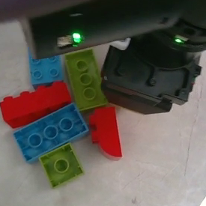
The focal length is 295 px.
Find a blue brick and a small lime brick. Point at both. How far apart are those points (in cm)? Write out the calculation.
Blue brick: at (52, 132), depth ≈ 27.4 cm
Small lime brick: at (61, 164), depth ≈ 26.9 cm
Difference in the image plane ≈ 3.0 cm
Depth difference = 27.4 − 26.9 = 0.5 cm
Total distance = √(difference in the image plane² + depth difference²) = √(3.0² + 0.5²) = 3.0 cm
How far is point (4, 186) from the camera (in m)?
0.277
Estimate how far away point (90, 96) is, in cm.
30.0
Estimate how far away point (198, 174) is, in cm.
29.7
